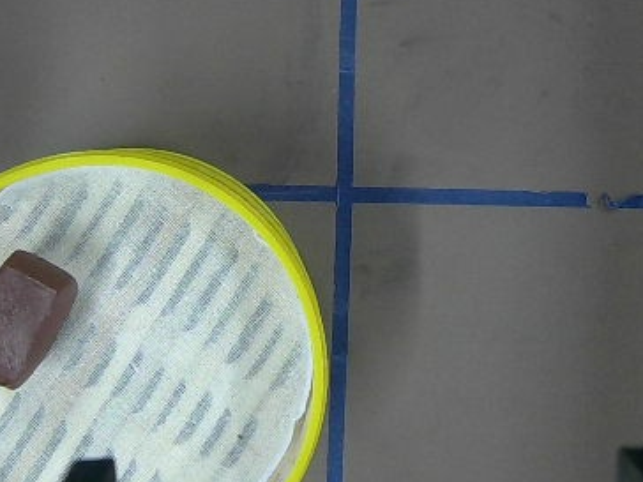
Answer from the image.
[INFO] depth reading for point 221,135: 505 mm.
[INFO] viewer distance to point 605,191: 523 mm.
[INFO] lens-to-point 437,110 distance: 510 mm.
[INFO] farther from camera (point 175,209 vs point 585,46): Point 585,46.
[INFO] depth to point 30,461: 440 mm.
[INFO] point 41,191 distance from viewpoint: 417 mm.
